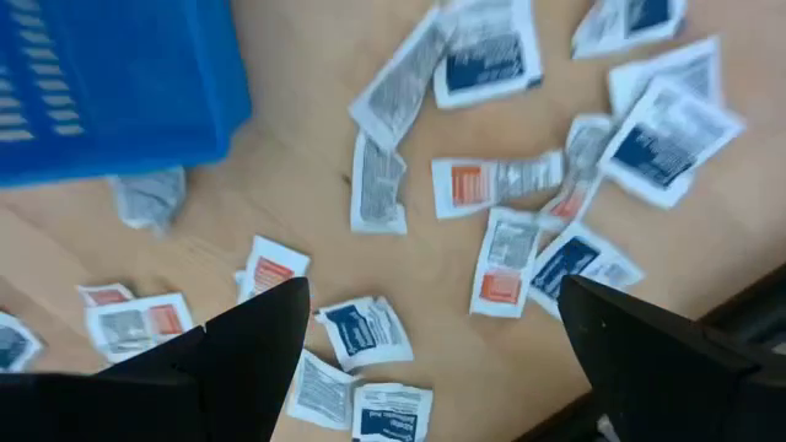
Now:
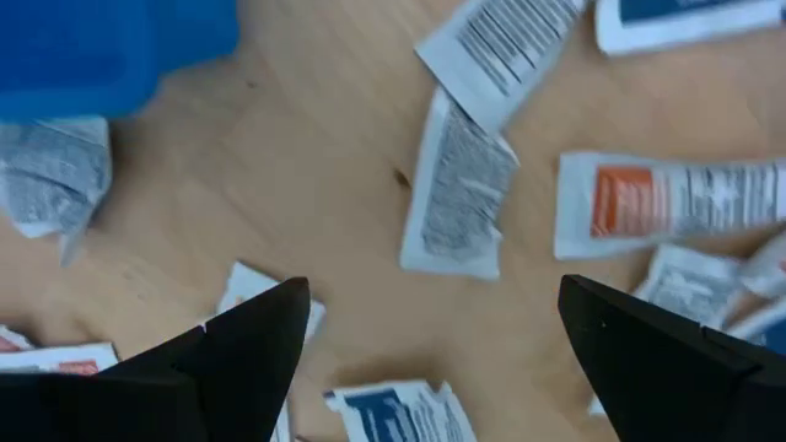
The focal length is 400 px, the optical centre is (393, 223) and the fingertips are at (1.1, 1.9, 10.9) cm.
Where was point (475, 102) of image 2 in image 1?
[379, 136]
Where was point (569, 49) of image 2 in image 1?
[424, 107]
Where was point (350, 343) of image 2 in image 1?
[327, 278]
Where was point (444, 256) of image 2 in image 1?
[374, 221]
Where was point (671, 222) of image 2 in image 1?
[494, 194]
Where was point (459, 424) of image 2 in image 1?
[396, 325]
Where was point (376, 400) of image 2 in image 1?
[345, 314]
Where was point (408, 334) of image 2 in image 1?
[359, 270]
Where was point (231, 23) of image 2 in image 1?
[248, 103]
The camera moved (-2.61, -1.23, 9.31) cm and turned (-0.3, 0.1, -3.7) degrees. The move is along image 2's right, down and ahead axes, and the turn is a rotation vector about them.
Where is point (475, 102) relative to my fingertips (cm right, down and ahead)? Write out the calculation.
Match in image 1: (379, 136)
Lens distortion: small
Without the rotation = (379, 136) rotated by (0.3, -0.1, 3.7) degrees = (384, 133)
Shift in x = 384 − 475 = -91 px
Pixels from centre = 384 − 393 = -9 px
Depth = (focal length × move right − pixels from centre × move ahead) / shift = (400 × (-2.61) − (-9) × 9.31) / (-91) = (-1044 − (-83.79)) / (-91) = -960.21 / (-91) = 10.6 cm
Right of the camera = (x − centre x) × depth / focal length = (475 − 393) × 10.6 / 400 = 2.2 cm
Down from the camera = (y − centre y) × depth / focal length = (102 − 223) × 10.6 / 400 = -3.2 cm
Offset = (right, down, depth) − fingertips = (2.2, -3.2, 10.6) − (1.1, 1.9, 10.9) = (1.1, -5.1, -0.3) cm
If I closed now, would that point be between the fingertips? no
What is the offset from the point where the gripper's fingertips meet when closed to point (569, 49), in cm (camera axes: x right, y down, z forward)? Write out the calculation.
Match in image 1: (424, 107)
Lens distortion: small
Without the rotation = (424, 107) rotated by (0.3, -0.1, 3.7) degrees = (431, 107)
Shift in x = 431 − 569 = -138 px
Pixels from centre = 431 − 393 = 38 px
Depth = (focal length × move right − pixels from centre × move ahead) / shift = (400 × (-2.61) − 38 × 9.31) / (-138) = (-1044 − 353.78) / (-138) = -1397.78 / (-138) = 10.1 cm
Right of the camera = (x − centre x) × depth / focal length = (569 − 393) × 10.1 / 400 = 4.4 cm
Down from the camera = (y − centre y) × depth / focal length = (49 − 223) × 10.1 / 400 = -4.4 cm
Offset = (right, down, depth) − fingertips = (4.4, -4.4, 10.1) − (1.1, 1.9, 10.9) = (3.3, -6.3, -0.8) cm
If I closed now, would that point be between the fingertips? no
